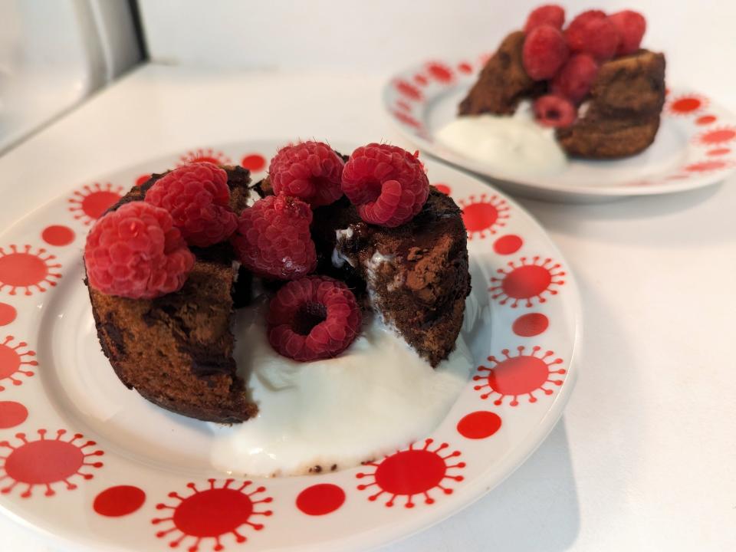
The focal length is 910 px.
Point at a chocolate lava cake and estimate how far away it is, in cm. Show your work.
Position in the image: (215, 286)
Edge pixels: (104, 350), (466, 249)
Apparent span = sqrt((466 - 104)**2 + (350 - 249)**2) = 376 px
Physical span ~ 8.5 cm
Distance from the camera = focal length * physical span / apparent span = 910 * 8.5 / 376 = 20.6 cm
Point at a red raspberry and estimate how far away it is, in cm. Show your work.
Position in the image: (136, 253)
Edge pixels: (84, 247), (193, 259)
Apparent span = sqrt((193 - 84)**2 + (259 - 247)**2) = 110 px
Physical span ~ 2.2 cm
Distance from the camera = focal length * physical span / apparent span = 910 * 2.2 / 110 = 18.2 cm
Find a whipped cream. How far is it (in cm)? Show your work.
Position in the image: (335, 401)
Edge pixels: (213, 426), (471, 371)
Apparent span = sqrt((471 - 213)**2 + (426 - 371)**2) = 264 px
Physical span ~ 5.8 cm
Distance from the camera = focal length * physical span / apparent span = 910 * 5.8 / 264 = 20.0 cm
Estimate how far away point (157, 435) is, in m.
0.203
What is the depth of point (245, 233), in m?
0.207
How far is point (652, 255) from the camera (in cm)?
26.6
